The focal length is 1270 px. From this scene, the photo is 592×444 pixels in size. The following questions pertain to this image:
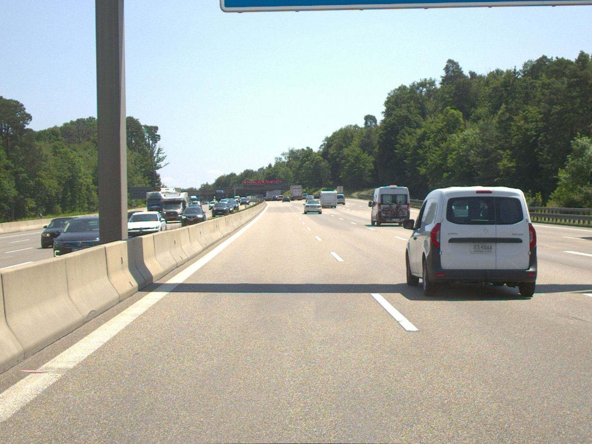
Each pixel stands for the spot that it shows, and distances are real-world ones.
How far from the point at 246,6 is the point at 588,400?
16027 mm

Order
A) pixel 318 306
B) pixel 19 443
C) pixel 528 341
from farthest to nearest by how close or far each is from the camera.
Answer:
pixel 318 306 > pixel 528 341 > pixel 19 443

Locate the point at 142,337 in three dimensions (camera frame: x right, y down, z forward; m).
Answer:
(-1.70, 1.27, 14.04)

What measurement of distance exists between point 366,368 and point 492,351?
1.90m

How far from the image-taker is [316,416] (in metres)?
9.02

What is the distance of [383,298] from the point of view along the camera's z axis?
19.8 metres

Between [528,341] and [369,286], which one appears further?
[369,286]

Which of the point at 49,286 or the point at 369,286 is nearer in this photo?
the point at 49,286

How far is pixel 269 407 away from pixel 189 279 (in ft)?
49.4

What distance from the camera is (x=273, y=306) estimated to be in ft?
60.3

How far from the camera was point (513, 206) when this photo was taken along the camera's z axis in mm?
18911

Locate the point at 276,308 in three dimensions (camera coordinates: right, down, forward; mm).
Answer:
(-271, 1207, 17939)

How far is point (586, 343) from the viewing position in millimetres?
13670

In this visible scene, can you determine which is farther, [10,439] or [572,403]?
[572,403]

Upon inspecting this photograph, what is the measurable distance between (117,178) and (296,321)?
971 cm

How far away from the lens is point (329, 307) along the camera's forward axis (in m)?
17.9

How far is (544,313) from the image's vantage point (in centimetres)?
1723

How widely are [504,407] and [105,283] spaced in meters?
9.29

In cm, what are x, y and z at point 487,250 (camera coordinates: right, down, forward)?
(286, 43, 1897)

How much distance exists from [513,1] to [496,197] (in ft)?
22.4

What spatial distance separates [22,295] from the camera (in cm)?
1248

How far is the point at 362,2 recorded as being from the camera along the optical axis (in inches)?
963

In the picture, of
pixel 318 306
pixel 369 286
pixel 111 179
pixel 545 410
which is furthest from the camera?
pixel 111 179
